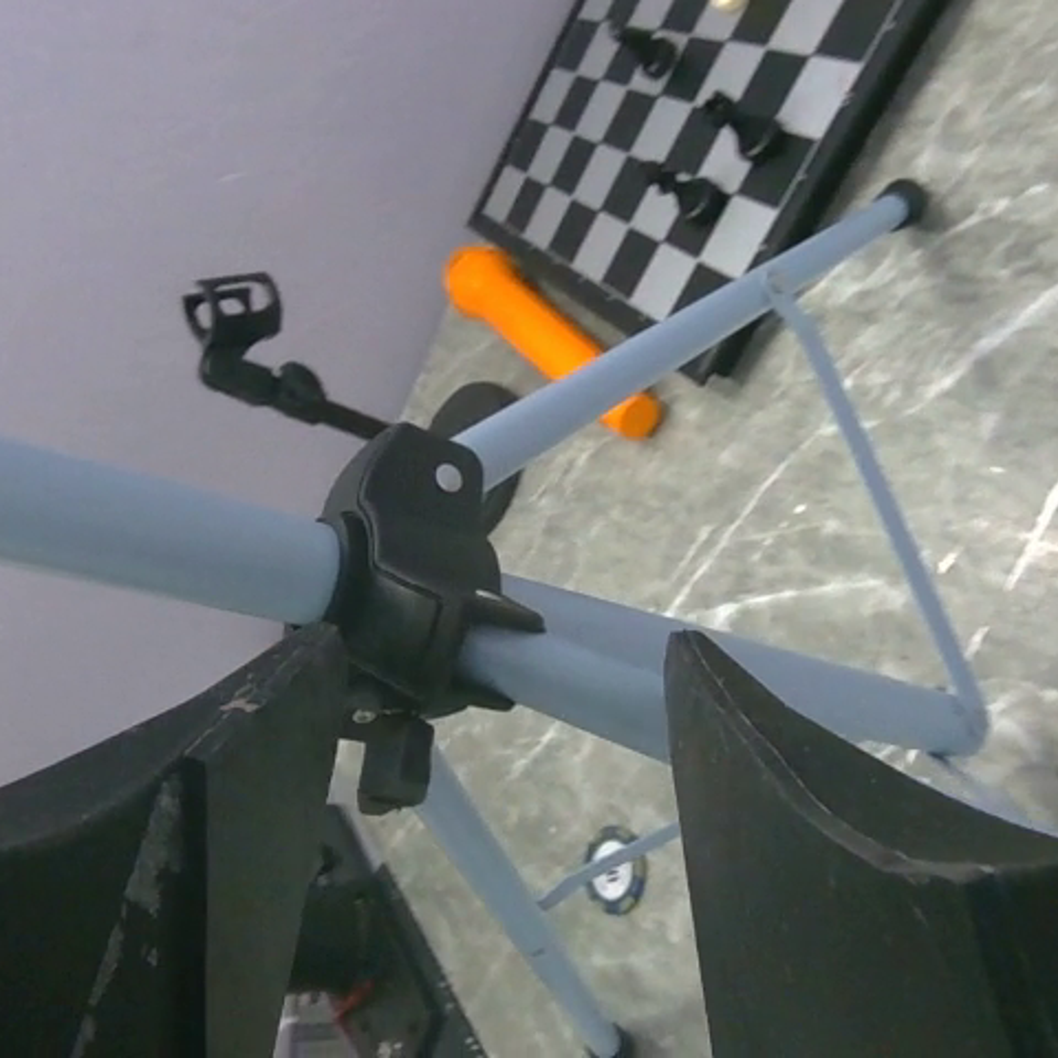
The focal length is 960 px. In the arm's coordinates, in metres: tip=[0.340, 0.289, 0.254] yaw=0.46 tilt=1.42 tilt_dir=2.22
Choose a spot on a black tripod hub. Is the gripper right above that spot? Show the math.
Black tripod hub: at (411, 554)
Where the gripper would land: (578, 664)
Gap right in the image ≈ -0.017 m
Gap up in the image ≈ 0.020 m
Image right, in the arm's axes = (cos(yaw), sin(yaw)) = (cos(0.46), sin(0.46)) = (0.896, 0.444)
Image up, in the arm's axes = (-sin(yaw), cos(yaw)) = (-0.444, 0.896)
Move = gap right × image right + gap up × image up = -0.017 × (0.896, 0.444) + 0.020 × (-0.444, 0.896) = (-0.024, 0.010) m
Target = tip + move = (0.340, 0.289) + (-0.024, 0.010) = (0.316, 0.299) m
Length of the move = √((-0.024)² + 0.010²) = 0.026 m
Lined up (within 0.02 m)? 0.026 ≥ 0.02, so no
